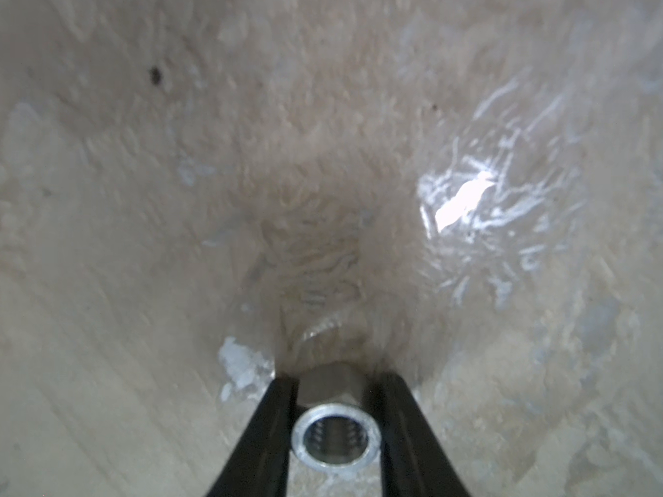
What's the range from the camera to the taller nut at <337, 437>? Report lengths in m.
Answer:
It's about 0.091 m away.
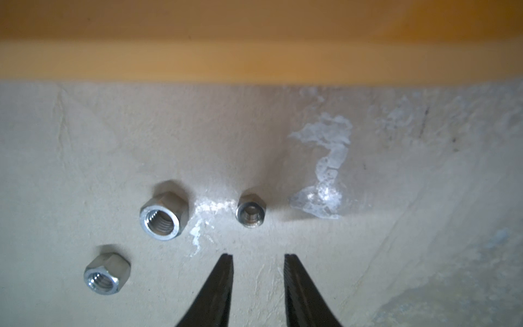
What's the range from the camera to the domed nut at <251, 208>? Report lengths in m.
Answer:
It's about 0.113 m away.
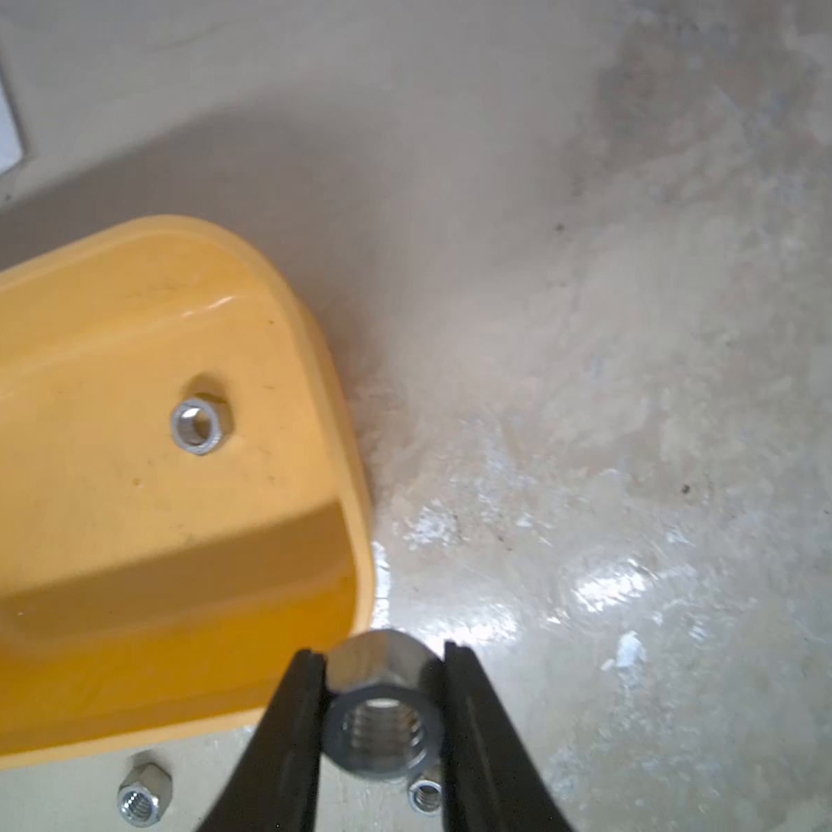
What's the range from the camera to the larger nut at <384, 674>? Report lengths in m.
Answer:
It's about 0.082 m away.
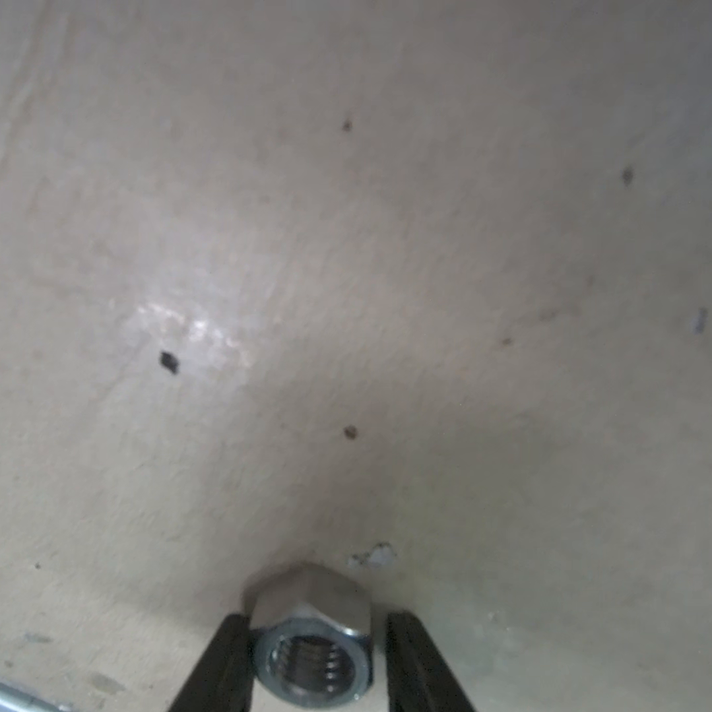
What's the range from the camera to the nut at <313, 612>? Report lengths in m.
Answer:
It's about 0.085 m away.
